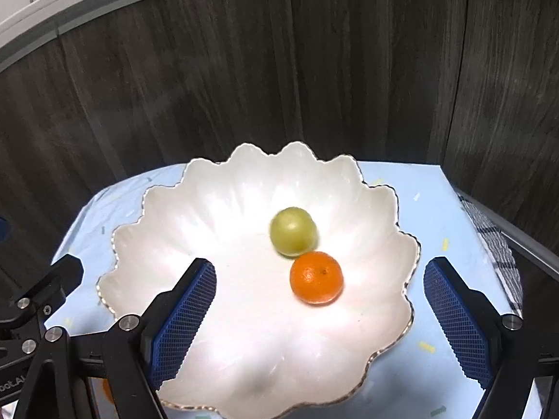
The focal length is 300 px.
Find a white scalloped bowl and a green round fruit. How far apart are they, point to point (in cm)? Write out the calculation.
White scalloped bowl: at (228, 329), depth ~ 24.0 cm
Green round fruit: at (293, 232), depth ~ 27.6 cm
Gap in the image plane ~ 10.6 cm
Depth gap = 27.6 - 24.0 = 3.6 cm
Total distance = sqrt(gap in the image plane**2 + depth gap**2) = sqrt(10.6**2 + 3.6**2) = 11.2 cm
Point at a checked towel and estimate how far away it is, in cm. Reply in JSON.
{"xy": [499, 256], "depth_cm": 28.0}
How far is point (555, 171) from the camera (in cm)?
27.5
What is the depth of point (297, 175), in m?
0.33
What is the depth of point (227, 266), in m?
0.29
